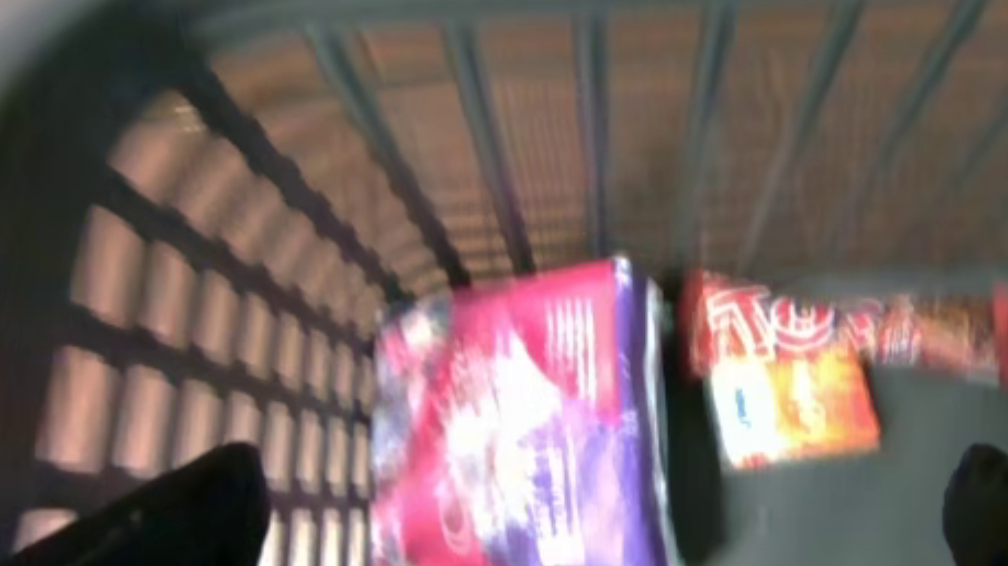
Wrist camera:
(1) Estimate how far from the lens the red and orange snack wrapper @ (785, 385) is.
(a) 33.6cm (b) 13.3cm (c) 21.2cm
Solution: a
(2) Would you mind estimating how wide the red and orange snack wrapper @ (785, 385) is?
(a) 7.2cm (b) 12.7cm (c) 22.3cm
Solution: a
